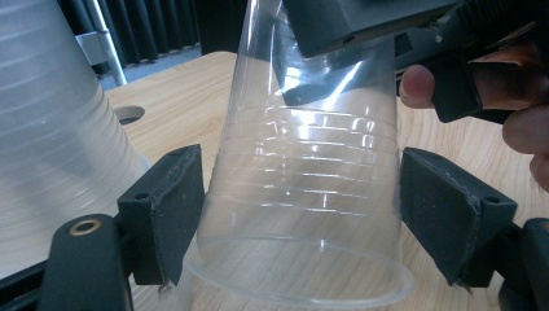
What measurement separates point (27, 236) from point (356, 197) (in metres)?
0.098

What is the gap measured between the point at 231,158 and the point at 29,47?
0.194ft

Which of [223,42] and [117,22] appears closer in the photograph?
[223,42]

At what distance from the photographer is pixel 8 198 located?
0.253 feet

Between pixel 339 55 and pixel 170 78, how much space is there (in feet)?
1.341

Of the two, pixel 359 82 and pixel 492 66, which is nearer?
pixel 359 82

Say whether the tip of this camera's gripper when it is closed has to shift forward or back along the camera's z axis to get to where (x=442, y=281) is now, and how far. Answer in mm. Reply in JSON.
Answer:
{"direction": "forward", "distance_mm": 63}

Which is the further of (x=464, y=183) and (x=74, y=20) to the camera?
(x=74, y=20)

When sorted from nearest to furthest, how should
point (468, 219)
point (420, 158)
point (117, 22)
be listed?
point (468, 219) < point (420, 158) < point (117, 22)

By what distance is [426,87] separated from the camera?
120 millimetres

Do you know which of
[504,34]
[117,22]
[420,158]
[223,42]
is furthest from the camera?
[117,22]

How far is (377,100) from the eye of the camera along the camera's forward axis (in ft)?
0.264

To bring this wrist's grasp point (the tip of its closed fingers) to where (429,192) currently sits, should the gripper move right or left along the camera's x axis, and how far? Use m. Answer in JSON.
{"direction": "right", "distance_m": 0.037}

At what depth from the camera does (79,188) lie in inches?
3.47

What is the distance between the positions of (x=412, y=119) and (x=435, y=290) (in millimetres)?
215

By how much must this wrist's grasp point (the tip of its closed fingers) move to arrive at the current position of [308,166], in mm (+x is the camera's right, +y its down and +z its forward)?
(0, -4, -36)

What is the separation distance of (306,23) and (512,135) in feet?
0.319

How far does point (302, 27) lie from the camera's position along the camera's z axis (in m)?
0.071

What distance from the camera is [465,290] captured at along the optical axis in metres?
0.171

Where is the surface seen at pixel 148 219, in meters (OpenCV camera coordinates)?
(-0.029, 0.015, 0.064)

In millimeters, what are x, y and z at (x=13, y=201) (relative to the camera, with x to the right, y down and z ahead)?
(-73, 13, 78)

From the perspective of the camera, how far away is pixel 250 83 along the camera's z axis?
8.7 cm

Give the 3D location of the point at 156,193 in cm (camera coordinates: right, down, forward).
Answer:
(-2.9, 0.9, 6.8)

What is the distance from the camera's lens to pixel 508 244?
0.065 m

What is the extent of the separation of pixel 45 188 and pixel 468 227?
11.6cm

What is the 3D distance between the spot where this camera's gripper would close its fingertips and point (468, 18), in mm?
97

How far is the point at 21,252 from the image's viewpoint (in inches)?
3.36
